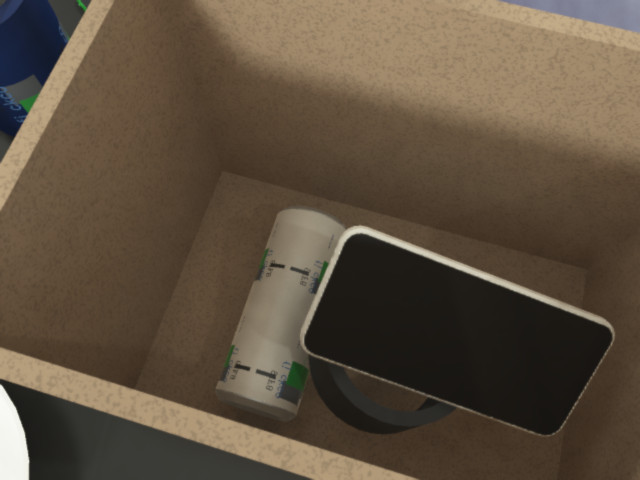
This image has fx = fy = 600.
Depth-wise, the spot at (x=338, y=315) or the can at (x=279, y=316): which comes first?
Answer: The spot at (x=338, y=315) is the nearer one.
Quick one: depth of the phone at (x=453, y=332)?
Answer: Roughly 30.9 centimeters.
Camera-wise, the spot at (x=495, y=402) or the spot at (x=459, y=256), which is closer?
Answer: The spot at (x=495, y=402) is nearer the lens.
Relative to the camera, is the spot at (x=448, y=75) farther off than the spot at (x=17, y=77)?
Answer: No.
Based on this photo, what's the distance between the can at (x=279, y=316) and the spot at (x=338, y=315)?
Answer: My estimate is 7.3 centimeters.
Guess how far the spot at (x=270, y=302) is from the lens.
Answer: That's 37.3 centimeters.
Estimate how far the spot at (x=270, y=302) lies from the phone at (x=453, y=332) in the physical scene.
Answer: Somewhere around 11.9 centimeters.
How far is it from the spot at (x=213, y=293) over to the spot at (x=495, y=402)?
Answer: The distance is about 20.8 centimeters.
